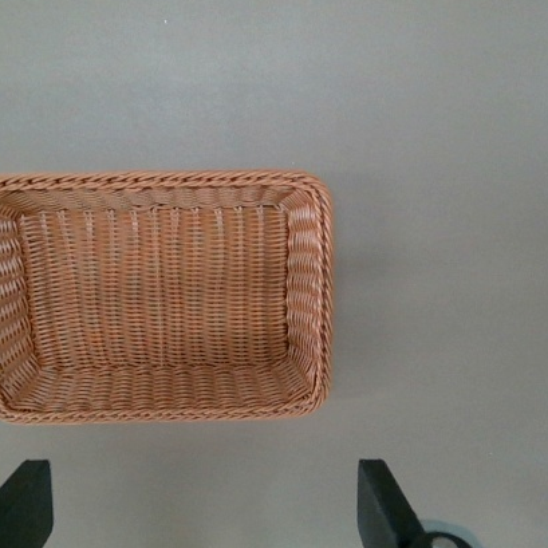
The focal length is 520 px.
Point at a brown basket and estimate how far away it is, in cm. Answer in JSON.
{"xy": [134, 296], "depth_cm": 54.6}
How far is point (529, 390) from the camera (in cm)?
60.0
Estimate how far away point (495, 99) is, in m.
0.525
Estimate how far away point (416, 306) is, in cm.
57.1
